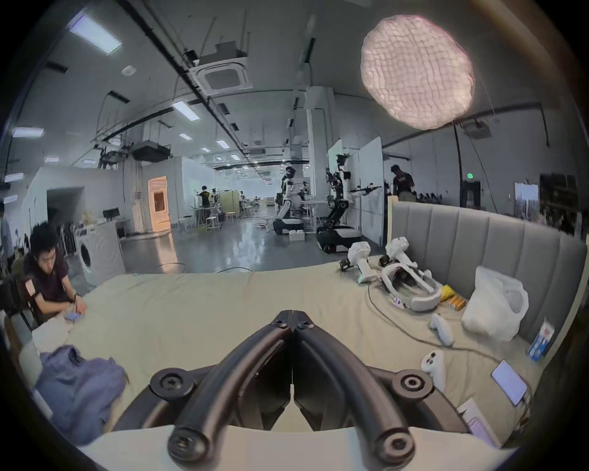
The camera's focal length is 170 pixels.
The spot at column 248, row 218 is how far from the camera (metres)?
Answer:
6.41
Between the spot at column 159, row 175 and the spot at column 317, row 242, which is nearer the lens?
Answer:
spot at column 317, row 242
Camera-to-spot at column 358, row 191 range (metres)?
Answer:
2.43
